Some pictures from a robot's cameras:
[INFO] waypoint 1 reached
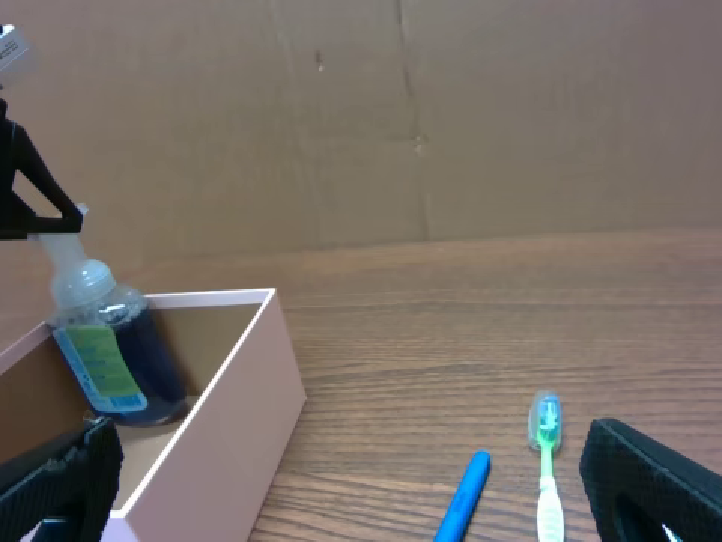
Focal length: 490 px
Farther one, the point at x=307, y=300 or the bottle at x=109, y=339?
The point at x=307, y=300.
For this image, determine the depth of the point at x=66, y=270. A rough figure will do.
~13 in.
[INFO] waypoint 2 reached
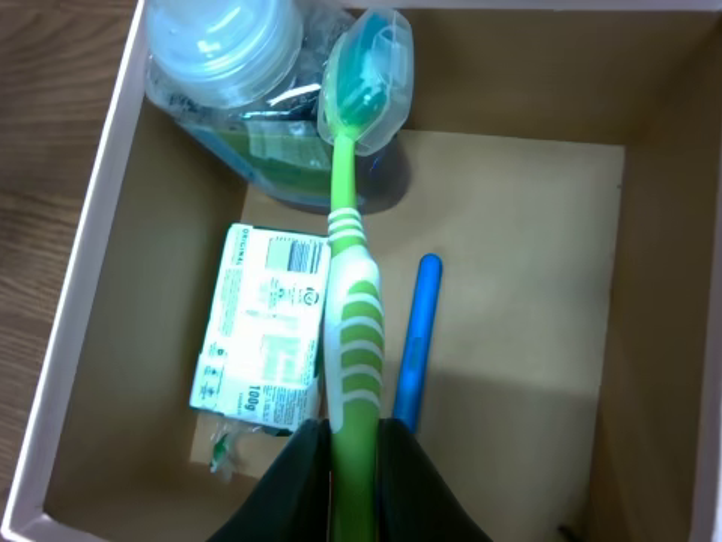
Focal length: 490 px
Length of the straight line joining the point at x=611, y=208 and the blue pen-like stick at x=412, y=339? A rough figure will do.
~4 in.
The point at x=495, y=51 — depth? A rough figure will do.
~7 in.
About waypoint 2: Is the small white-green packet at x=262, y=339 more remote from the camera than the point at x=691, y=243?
Yep.
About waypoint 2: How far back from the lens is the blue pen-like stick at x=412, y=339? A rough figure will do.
~9 in.
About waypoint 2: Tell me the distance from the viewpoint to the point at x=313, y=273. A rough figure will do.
~8 in.
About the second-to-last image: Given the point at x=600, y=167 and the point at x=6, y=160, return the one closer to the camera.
The point at x=6, y=160.
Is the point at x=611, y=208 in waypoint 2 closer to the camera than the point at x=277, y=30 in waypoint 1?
Yep.
